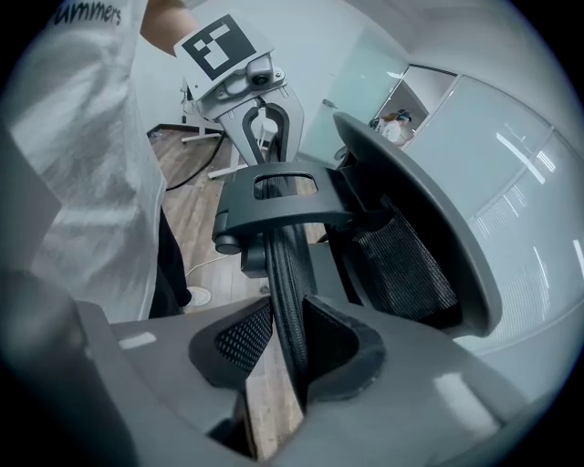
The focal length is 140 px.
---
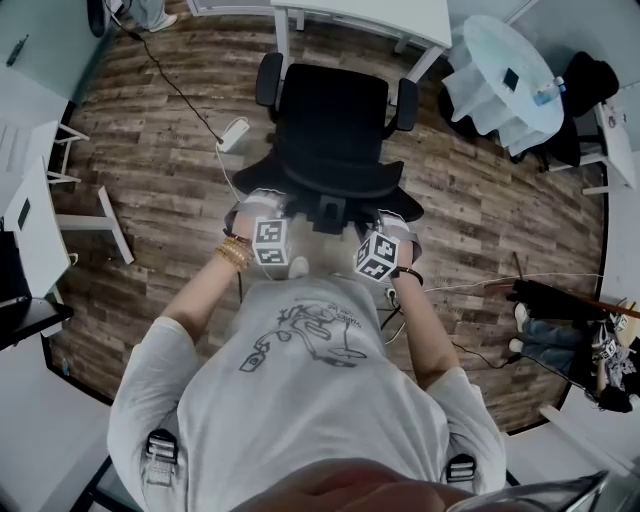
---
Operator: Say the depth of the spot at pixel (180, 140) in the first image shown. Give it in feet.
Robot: 5.3 feet
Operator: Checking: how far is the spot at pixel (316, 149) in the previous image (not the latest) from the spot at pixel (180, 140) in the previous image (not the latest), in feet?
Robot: 7.9 feet
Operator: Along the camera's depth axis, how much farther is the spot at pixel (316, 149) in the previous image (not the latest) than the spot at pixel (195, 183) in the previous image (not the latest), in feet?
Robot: 3.6 feet
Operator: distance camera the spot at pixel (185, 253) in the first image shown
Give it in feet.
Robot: 3.0 feet
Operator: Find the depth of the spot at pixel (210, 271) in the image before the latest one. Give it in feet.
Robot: 3.1 feet
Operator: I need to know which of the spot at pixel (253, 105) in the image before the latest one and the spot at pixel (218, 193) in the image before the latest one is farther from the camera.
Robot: the spot at pixel (218, 193) in the image before the latest one
